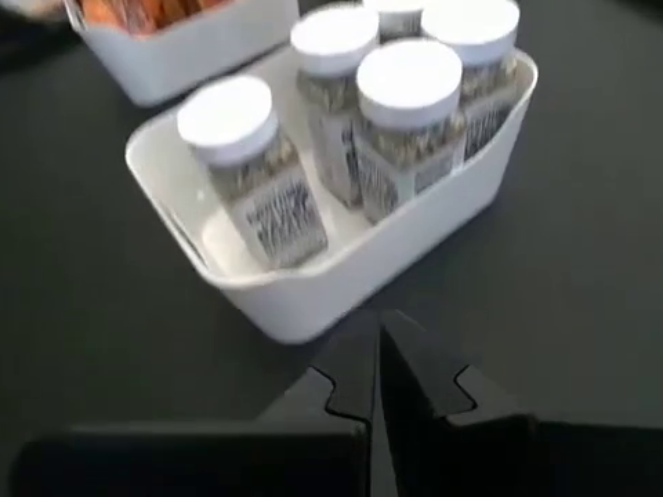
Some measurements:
Let me know the depth of the surface at (37, 148).
Answer: 15.8 inches
Let me know the depth of the surface at (199, 187).
Answer: 11.1 inches
Let me know the depth of the surface at (659, 26).
Answer: 13.5 inches
Let me know the depth of the surface at (644, 169).
Answer: 10.7 inches
Let me know the depth of the surface at (613, 361).
Answer: 8.4 inches
